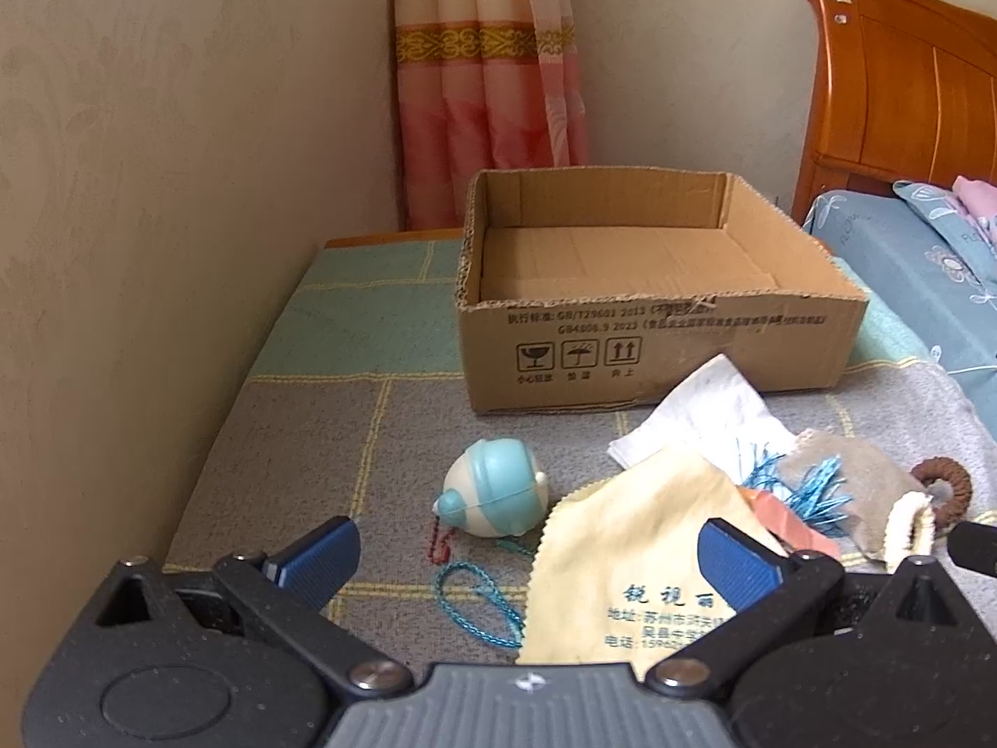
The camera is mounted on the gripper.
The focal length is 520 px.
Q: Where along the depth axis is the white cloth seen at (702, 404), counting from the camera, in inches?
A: 11.6 inches
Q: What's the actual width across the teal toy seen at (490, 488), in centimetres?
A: 4.8 centimetres
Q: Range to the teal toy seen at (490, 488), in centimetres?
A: 22.1 centimetres
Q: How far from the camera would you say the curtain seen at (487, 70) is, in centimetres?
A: 71.1 centimetres
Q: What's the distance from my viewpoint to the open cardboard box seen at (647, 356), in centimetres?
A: 28.5 centimetres
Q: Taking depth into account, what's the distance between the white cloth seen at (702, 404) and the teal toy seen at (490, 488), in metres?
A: 0.144 metres
